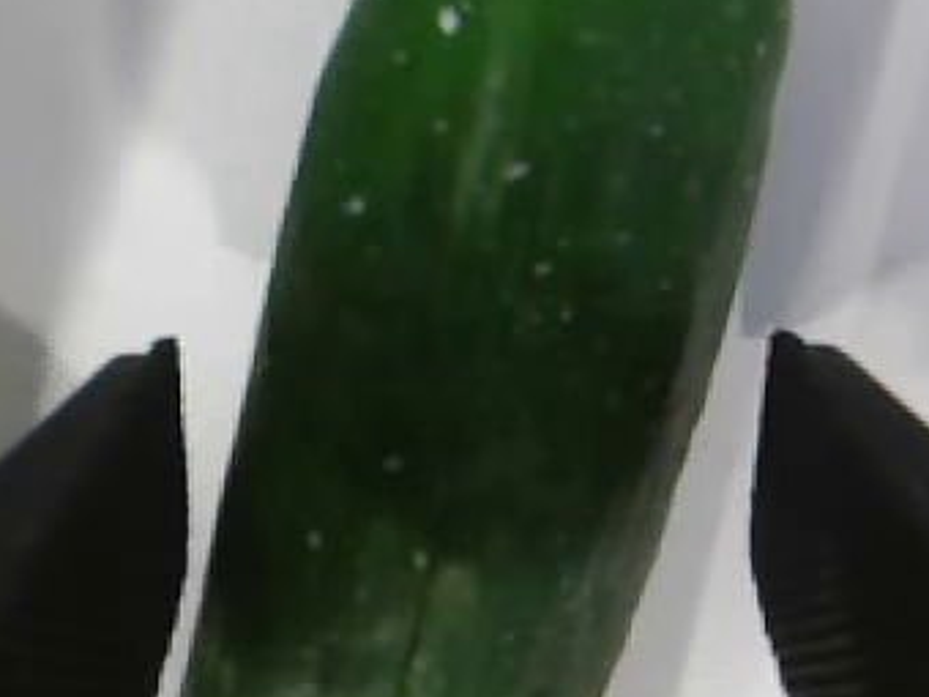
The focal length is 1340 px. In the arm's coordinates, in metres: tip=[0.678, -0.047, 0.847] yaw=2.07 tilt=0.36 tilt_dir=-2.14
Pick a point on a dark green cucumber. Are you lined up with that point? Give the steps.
Dark green cucumber: pixel (504, 282)
Spot straight below the gripper: (462, 434)
Offset right in the picture ≈ 0.006 m
Offset up in the picture ≈ 0.016 m
Picture right, in the arm's axes = (cos(yaw), sin(yaw)) = (cos(2.07), sin(2.07)) = (-0.479, 0.878)
Picture up, in the arm's axes = (-sin(yaw), cos(yaw)) = (-0.878, -0.479)
Move = offset right × picture right + offset up × picture up = 0.006 × (-0.479, 0.878) + 0.016 × (-0.878, -0.479) = (-0.017, -0.002) m
Goal = tip + move = (0.678, -0.047) + (-0.017, -0.002) = (0.661, -0.049) m
Length of the move = √((-0.017)² + (-0.002)²) = 0.017 m
Lined up (within 0.02 m)? 0.017 < 0.02, so yes
